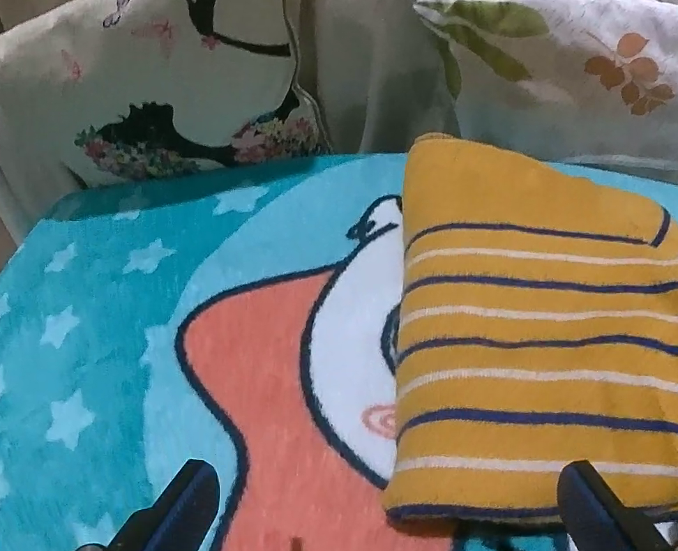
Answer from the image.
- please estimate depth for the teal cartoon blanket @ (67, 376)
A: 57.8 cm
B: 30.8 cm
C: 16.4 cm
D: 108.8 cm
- B
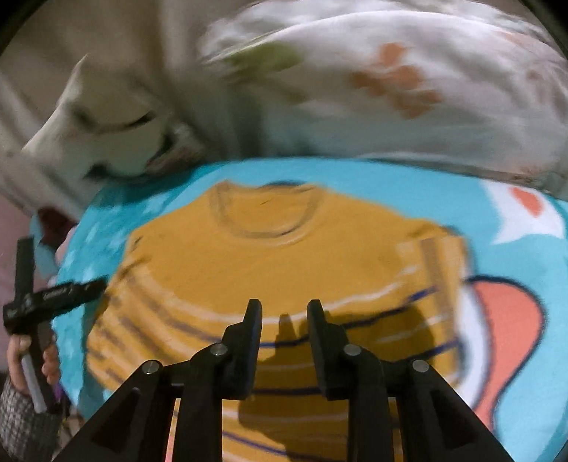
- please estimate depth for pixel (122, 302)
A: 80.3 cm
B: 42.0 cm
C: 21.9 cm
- C
